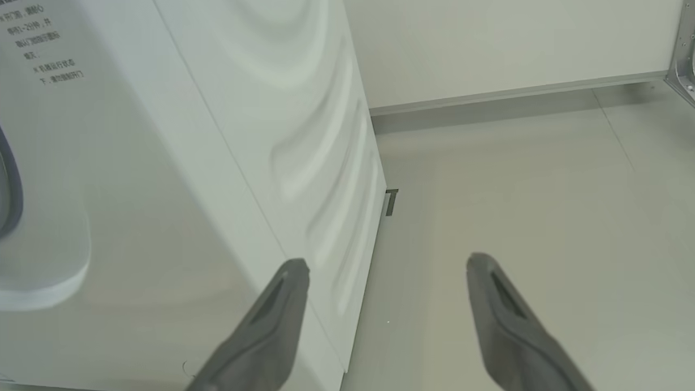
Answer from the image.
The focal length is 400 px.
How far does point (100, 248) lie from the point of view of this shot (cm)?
From where the picture was taken, point (100, 248) is about 33.0 cm away.
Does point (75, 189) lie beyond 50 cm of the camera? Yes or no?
No
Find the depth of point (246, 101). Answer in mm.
Point (246, 101) sits 330 mm from the camera.
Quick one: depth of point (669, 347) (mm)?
The range from the camera to point (669, 347) is 424 mm.
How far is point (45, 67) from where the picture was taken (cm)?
From the lens, point (45, 67) is about 22.8 cm away.
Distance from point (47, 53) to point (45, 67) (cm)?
Measured in 3D, the distance from point (45, 67) to point (47, 53) is 1.0 cm.
